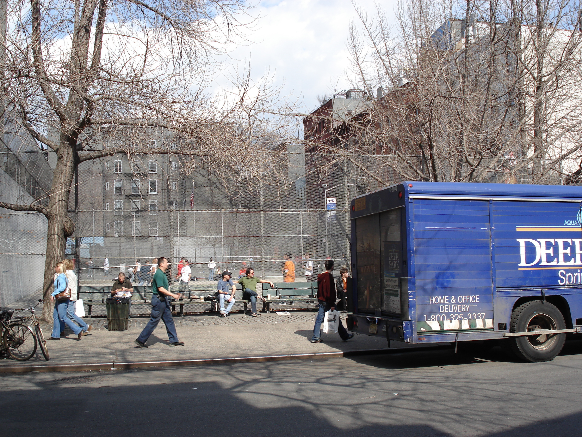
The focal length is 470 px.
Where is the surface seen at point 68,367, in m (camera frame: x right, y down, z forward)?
(-3.66, 2.45, 7.71)

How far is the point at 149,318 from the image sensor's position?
520 inches

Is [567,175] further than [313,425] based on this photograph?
Yes

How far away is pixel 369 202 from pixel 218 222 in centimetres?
884

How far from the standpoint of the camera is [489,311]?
772 cm

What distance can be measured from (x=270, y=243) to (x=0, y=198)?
27.6 feet

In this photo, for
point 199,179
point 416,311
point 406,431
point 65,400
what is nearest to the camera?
point 406,431

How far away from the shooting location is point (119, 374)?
7512 millimetres

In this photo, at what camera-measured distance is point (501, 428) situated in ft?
15.6

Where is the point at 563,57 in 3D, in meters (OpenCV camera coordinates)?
(8.10, -4.78, 13.97)

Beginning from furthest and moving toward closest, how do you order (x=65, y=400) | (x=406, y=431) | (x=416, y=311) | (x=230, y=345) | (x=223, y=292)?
1. (x=223, y=292)
2. (x=230, y=345)
3. (x=416, y=311)
4. (x=65, y=400)
5. (x=406, y=431)

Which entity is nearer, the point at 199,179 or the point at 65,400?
the point at 65,400

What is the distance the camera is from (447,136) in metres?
13.6

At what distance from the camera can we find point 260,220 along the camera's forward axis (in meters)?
16.4

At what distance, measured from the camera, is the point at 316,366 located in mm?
8102

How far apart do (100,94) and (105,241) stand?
5.92 m

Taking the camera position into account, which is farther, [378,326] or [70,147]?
[70,147]

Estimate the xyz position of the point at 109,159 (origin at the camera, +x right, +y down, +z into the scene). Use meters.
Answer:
(-6.33, -2.05, 16.36)

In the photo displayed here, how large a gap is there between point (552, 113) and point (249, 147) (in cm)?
966

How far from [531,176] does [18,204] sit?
587 inches

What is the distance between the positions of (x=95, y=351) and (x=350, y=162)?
458 inches

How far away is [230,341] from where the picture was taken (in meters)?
10.0

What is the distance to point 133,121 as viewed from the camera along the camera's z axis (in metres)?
10.8
